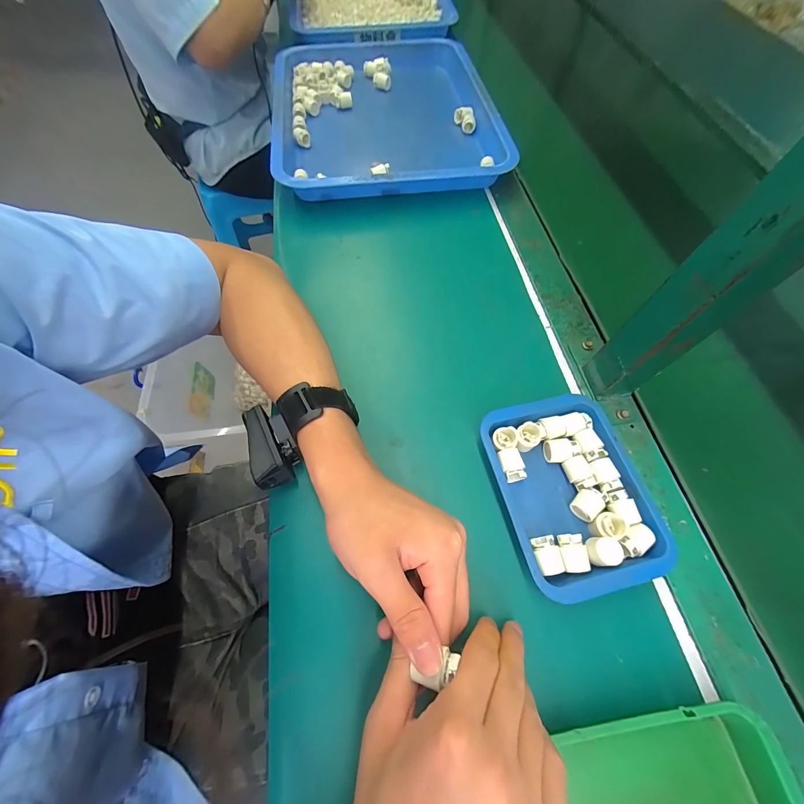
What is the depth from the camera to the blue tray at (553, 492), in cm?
29.5
